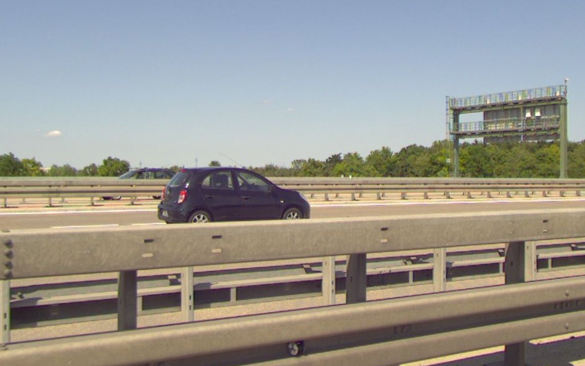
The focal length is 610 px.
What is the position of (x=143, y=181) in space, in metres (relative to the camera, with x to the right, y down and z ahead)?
(-3.35, -0.04, 13.69)

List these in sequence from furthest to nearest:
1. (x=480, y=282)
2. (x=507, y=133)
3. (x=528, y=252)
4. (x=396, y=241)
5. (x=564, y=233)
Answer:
(x=507, y=133) > (x=480, y=282) > (x=528, y=252) > (x=564, y=233) > (x=396, y=241)

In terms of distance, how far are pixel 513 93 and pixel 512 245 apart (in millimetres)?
69151

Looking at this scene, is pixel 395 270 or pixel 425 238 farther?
pixel 395 270

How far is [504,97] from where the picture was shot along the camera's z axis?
6800 cm

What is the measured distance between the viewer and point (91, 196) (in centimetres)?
1282

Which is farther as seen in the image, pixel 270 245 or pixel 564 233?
pixel 564 233

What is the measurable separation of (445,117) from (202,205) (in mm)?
64669

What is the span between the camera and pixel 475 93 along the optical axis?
237ft

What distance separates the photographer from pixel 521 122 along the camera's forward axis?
219 ft

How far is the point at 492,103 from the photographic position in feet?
230

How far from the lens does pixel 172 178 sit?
1481cm

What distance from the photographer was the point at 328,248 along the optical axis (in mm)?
3226

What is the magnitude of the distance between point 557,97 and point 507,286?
60.2m

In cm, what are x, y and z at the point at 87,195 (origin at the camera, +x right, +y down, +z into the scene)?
(-424, 25, 1258)

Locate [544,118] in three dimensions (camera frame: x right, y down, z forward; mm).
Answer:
(26578, -6579, 65551)

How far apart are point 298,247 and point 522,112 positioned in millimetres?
69413

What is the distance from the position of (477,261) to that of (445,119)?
70.5 meters

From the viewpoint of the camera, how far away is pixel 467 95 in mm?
72899

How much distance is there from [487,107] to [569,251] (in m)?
67.8

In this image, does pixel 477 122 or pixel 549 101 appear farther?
pixel 477 122

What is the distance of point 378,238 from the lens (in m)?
3.49

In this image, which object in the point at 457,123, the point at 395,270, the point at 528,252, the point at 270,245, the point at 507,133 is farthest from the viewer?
the point at 457,123
